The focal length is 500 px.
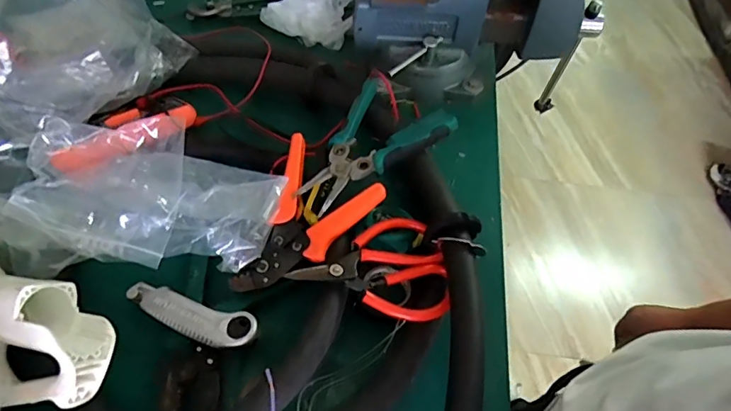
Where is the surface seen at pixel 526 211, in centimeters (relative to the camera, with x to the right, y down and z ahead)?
(52.9, 2.0, 164.9)

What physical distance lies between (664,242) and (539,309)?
492mm

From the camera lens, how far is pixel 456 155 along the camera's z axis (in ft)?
2.183

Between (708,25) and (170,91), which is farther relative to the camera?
(708,25)

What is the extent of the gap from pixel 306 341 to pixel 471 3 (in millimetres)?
469

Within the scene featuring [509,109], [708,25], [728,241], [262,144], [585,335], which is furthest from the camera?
[708,25]

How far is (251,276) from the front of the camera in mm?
519

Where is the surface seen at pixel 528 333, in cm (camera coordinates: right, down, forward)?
(46.0, 36.0, 141.4)

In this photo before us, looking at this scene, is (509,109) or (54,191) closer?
(54,191)

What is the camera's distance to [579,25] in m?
0.686

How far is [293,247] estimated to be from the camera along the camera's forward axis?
1.736 ft

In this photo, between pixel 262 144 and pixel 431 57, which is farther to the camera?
pixel 431 57

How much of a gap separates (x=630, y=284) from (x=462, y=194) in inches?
45.30

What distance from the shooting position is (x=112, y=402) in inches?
18.24

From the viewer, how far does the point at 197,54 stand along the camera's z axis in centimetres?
70.8

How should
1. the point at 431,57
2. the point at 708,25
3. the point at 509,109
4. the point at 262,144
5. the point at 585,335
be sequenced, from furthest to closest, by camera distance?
the point at 708,25 → the point at 509,109 → the point at 585,335 → the point at 431,57 → the point at 262,144

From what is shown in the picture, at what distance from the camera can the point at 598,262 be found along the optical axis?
157.1 centimetres

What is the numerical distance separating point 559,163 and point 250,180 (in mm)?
1494

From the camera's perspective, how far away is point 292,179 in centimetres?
55.7

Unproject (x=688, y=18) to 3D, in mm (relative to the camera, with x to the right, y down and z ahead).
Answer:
(1478, -856, 2296)

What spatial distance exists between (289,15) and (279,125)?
0.569ft

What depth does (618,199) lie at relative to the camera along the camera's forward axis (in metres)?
1.697

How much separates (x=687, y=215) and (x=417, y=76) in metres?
1.354
